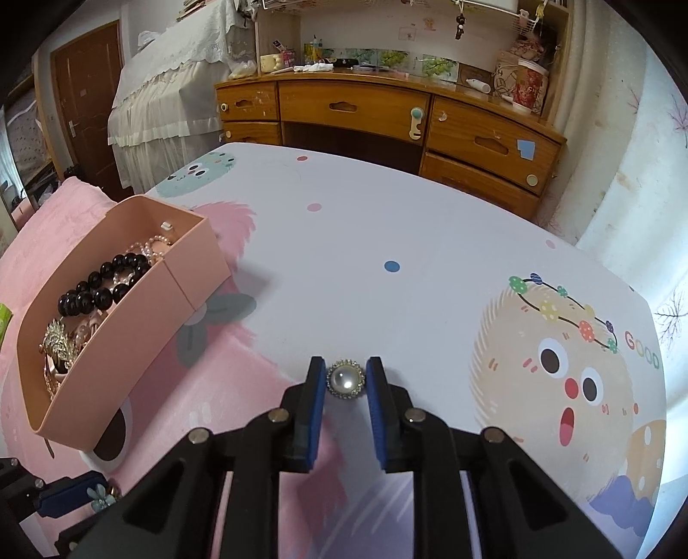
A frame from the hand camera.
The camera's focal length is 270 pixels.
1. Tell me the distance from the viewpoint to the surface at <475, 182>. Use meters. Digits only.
0.587
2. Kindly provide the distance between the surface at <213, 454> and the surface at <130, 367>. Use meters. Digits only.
0.098
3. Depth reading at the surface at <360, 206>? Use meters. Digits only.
0.219
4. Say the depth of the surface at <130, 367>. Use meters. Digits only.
0.111
